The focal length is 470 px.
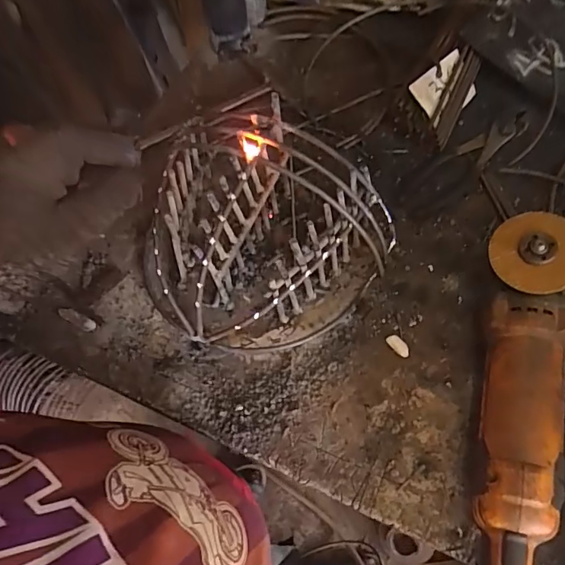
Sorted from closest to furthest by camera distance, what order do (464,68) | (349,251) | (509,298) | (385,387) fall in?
(509,298)
(385,387)
(349,251)
(464,68)

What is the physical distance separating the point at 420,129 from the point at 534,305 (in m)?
0.26

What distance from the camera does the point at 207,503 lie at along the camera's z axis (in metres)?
0.30

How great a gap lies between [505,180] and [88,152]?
1.306ft

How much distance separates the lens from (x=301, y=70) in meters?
0.60

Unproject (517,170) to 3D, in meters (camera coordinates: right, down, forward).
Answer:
(0.255, -0.120, 0.492)

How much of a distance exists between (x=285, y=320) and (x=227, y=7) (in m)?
0.37

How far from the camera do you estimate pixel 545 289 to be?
34.9cm

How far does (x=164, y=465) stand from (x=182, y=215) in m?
0.25

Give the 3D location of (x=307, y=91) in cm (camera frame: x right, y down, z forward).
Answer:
(3.5, -23.9, 61.9)

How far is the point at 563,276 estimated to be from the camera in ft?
1.13

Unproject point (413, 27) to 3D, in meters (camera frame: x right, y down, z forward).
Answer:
(0.167, -0.318, 0.602)

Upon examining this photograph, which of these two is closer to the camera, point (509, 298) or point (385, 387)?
point (509, 298)

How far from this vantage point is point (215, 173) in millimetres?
564

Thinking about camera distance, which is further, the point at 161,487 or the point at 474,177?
the point at 474,177

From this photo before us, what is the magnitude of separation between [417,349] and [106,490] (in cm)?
28.3

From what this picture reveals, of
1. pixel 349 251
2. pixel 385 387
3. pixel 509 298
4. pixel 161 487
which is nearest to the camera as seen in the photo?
pixel 161 487

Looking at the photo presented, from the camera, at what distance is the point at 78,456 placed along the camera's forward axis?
0.931ft

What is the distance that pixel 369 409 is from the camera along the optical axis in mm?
408

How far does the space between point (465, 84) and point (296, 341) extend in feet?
1.17

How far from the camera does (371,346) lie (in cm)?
43.9

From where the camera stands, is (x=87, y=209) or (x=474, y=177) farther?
(x=474, y=177)

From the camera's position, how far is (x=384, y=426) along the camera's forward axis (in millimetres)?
400
